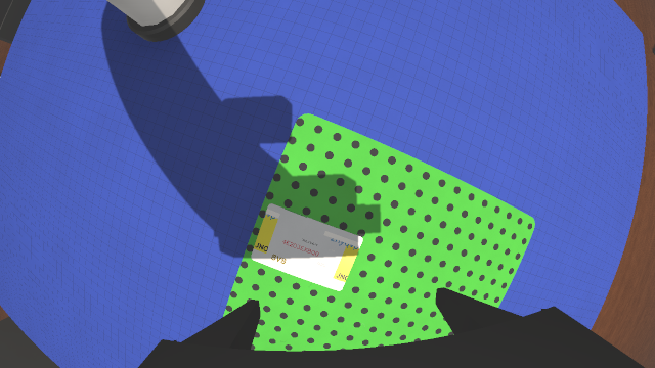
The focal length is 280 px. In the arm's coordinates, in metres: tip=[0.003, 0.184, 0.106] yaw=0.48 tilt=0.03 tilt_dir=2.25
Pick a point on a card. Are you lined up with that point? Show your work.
Card: at (306, 247)
Spot straight below the gripper: (339, 246)
Error right in the image ≈ -0.028 m
Error up in the image ≈ 0.000 m
Image right, in the arm's axes = (cos(yaw), sin(yaw)) = (cos(0.48), sin(0.48)) = (0.887, 0.462)
Image up, in the arm's axes = (-sin(yaw), cos(yaw)) = (-0.462, 0.887)
Move = error right * image right + error up * image up = -0.028 * (0.887, 0.462) + 0.000 * (-0.462, 0.887) = (-0.025, -0.013) m
Goal = tip + move = (0.003, 0.184) + (-0.025, -0.013) = (-0.022, 0.171) m
Length of the move = sqrt((-0.025)^2 + (-0.013)^2) = 0.028 m
Lined up (within 0.02 m)? 0.028 >= 0.02, so no
